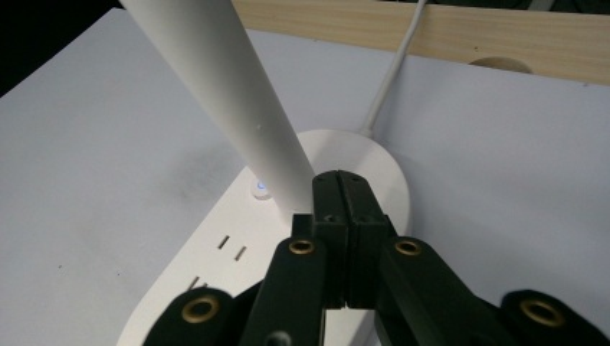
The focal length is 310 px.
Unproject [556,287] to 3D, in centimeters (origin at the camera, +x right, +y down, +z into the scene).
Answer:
(10.8, 4.9, 13.3)

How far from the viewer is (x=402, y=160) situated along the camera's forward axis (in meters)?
0.189

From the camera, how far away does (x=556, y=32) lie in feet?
0.751

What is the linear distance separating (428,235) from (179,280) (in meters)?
0.128

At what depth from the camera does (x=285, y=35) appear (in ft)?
0.986

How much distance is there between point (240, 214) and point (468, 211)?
118 mm

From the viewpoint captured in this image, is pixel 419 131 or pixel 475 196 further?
pixel 419 131

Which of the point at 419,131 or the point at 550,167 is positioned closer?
the point at 550,167

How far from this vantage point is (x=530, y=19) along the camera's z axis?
0.801ft

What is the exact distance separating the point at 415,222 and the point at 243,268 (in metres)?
0.092

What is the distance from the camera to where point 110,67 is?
1.246ft

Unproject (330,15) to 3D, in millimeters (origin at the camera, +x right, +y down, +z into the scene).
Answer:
(27, -166, 329)

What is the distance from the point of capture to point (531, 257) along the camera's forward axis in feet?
0.465

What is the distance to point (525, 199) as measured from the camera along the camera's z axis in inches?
6.13

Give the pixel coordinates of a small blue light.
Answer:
(261,191)

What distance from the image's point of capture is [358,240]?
0.074 m

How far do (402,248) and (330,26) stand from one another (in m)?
0.298

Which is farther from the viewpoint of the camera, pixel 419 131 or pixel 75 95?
pixel 75 95
